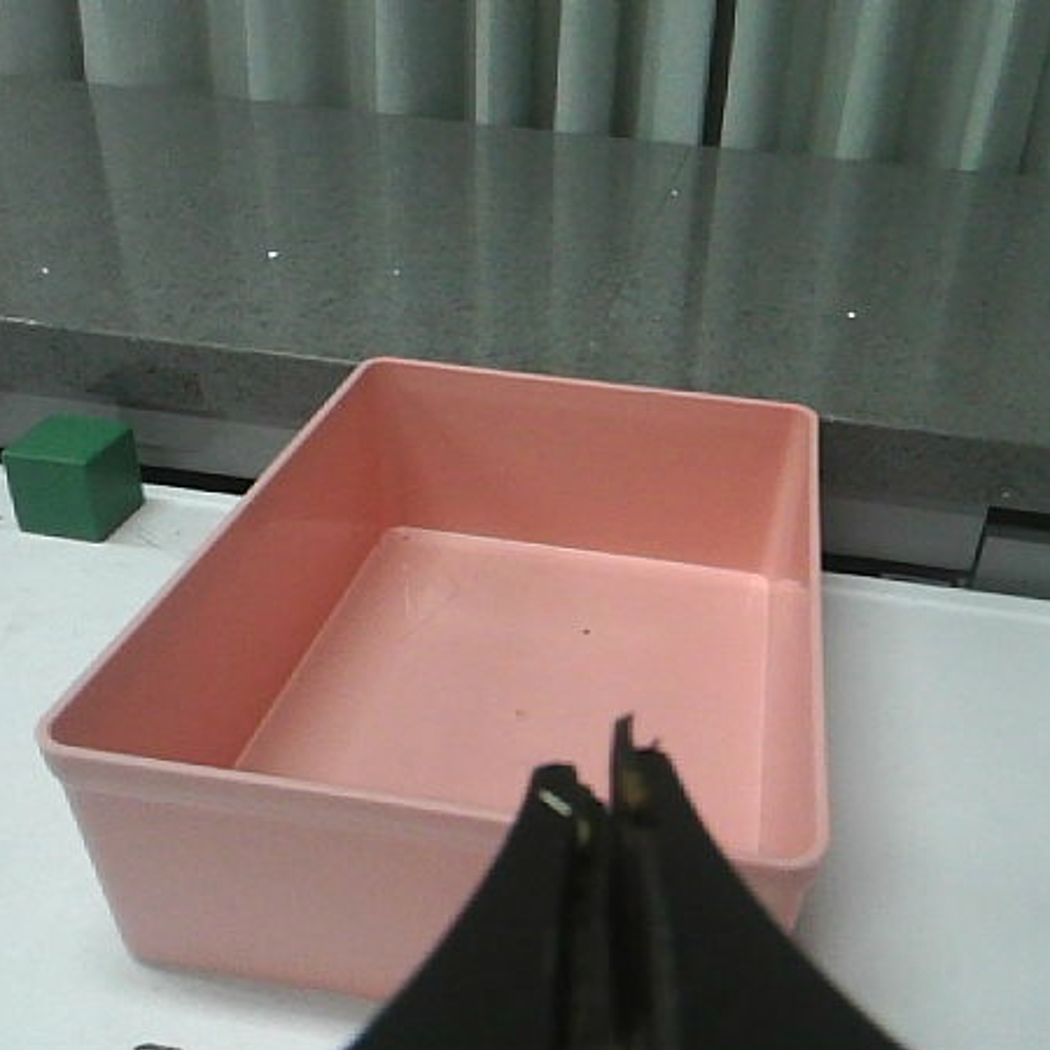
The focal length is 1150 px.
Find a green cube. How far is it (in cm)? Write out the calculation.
Pixel: (73, 467)
Edges: (72, 416), (72, 537)
Apparent size = 537 − 416 = 121 px
Real size ≈ 6.8 cm
Distance from the camera = focal length × real size / apparent size = 1150 × 6.8 / 121 = 64.6 cm
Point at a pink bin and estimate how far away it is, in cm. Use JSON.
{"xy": [484, 561], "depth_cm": 62.4}
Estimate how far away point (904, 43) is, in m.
1.083
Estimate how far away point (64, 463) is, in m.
0.605
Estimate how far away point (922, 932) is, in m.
0.431
